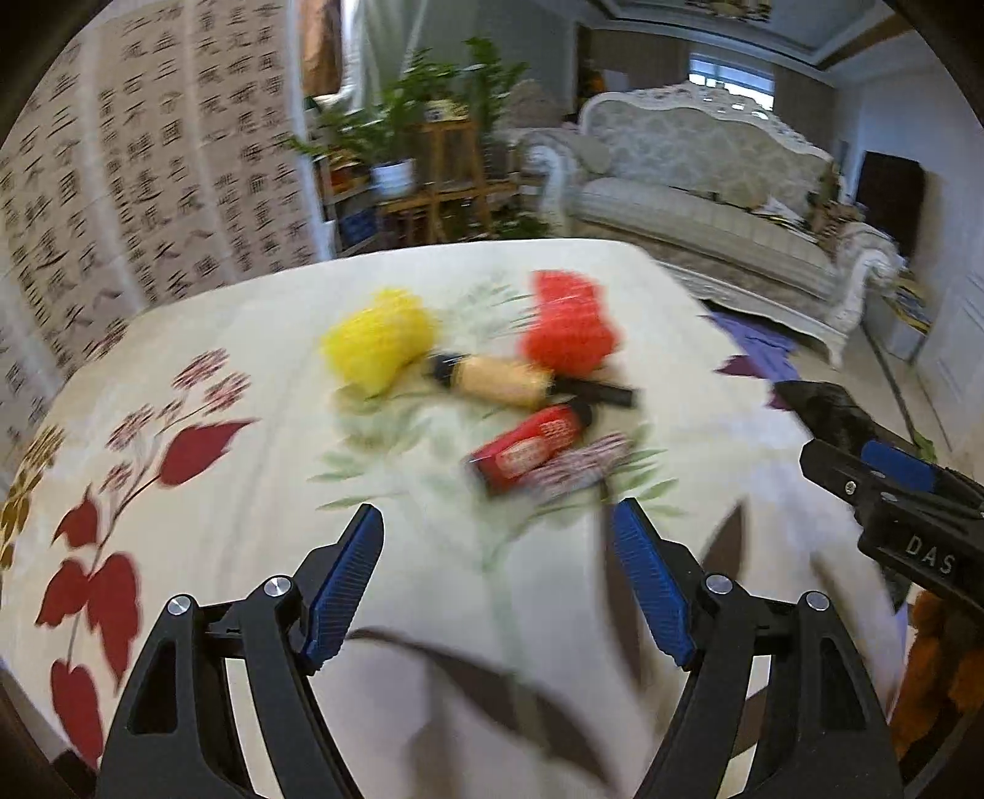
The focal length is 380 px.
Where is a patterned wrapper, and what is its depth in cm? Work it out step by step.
Pixel: (575, 470)
Endpoints: (569, 450), (583, 487)
Size in the image = √((583 - 569)² + (487 - 450)²) = 40 px
True size ≈ 1.9 cm
Depth = focal length × true size / size in the image = 380 × 1.9 / 40 = 18.1 cm
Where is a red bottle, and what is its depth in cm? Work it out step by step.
Pixel: (551, 428)
Endpoints: (523, 423), (547, 460)
Size in the image = √((547 - 523)² + (460 - 423)²) = 44 px
True size ≈ 2.1 cm
Depth = focal length × true size / size in the image = 380 × 2.1 / 44 = 18.1 cm
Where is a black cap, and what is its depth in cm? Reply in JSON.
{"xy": [582, 409], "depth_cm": 18.8}
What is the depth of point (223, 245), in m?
0.757
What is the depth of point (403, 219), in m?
1.453
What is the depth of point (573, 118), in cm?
312.5
